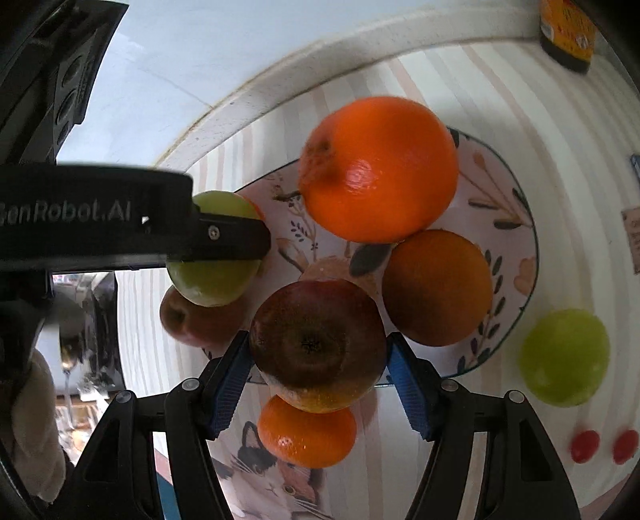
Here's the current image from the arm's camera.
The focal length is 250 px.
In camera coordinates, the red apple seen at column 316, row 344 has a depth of 9 centimetres.
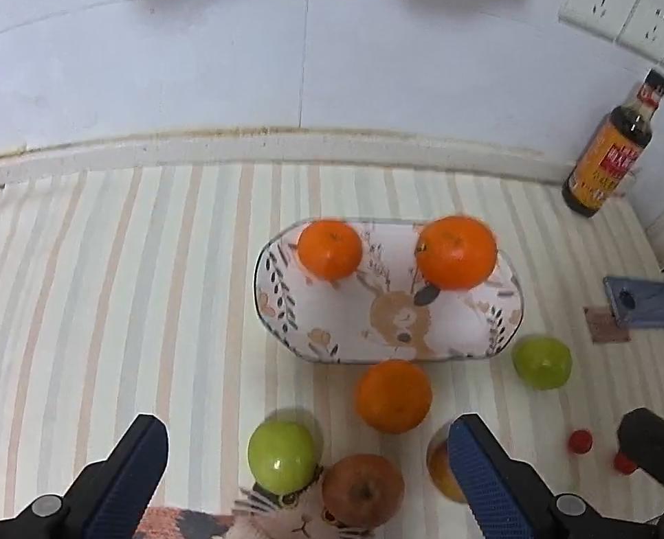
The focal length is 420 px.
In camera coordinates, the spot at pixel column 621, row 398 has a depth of 40 centimetres.
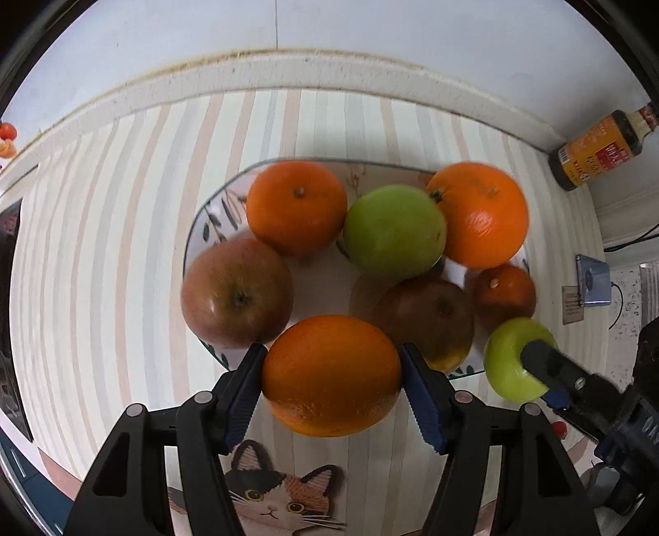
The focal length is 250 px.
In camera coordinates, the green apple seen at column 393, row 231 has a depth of 12 centimetres.
